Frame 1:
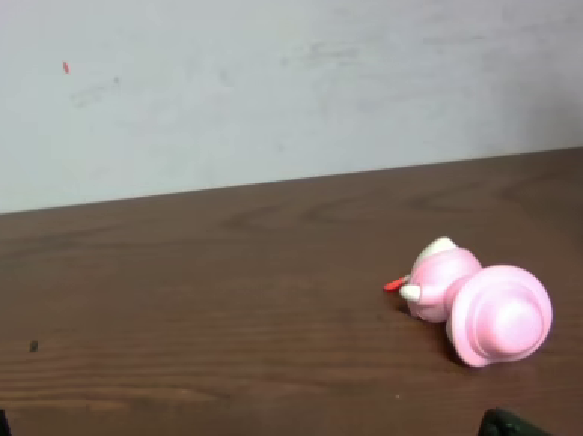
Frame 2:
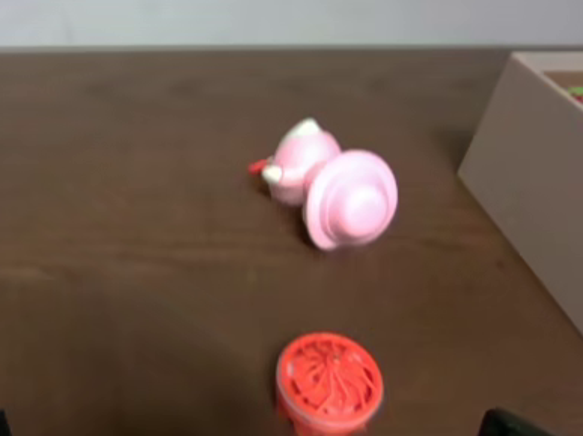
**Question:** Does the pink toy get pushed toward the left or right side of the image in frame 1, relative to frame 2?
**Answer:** right

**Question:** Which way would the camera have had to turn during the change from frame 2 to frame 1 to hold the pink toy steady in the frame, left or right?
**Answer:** right

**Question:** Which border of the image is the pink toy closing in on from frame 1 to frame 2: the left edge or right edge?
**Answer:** left edge

